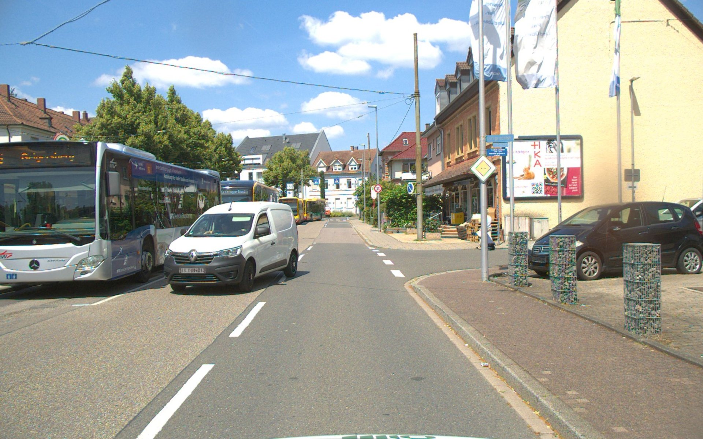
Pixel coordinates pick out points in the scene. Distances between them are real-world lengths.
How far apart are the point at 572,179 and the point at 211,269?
68.5 ft

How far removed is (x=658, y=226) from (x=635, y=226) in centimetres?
52

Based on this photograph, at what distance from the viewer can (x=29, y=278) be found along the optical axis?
36.9ft

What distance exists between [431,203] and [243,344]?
3515 cm

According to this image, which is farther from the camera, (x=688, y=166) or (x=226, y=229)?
(x=688, y=166)

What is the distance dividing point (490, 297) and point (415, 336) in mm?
2827

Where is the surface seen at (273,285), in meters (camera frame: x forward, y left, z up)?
(12.84, 1.82, -1.45)

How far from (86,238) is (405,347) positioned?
7.32 m

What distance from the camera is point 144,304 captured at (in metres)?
10.4

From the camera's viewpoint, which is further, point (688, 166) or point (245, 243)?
point (688, 166)

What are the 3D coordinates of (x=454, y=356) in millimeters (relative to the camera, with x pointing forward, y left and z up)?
(6509, -1075, -1473)

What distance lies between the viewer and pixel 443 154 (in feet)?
137

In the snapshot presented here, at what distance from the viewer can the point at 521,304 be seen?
30.3 feet

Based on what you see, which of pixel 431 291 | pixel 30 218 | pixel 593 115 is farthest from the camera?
pixel 593 115

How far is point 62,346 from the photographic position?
692 cm

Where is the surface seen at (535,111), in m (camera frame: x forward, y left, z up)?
(27.66, -8.34, 4.66)

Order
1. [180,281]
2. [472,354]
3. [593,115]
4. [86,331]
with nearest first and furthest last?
1. [472,354]
2. [86,331]
3. [180,281]
4. [593,115]

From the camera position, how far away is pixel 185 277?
1174 centimetres

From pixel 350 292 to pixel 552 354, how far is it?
628 centimetres

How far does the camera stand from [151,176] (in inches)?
567

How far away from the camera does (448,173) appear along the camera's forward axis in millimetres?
34893

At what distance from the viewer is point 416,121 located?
99.3 feet
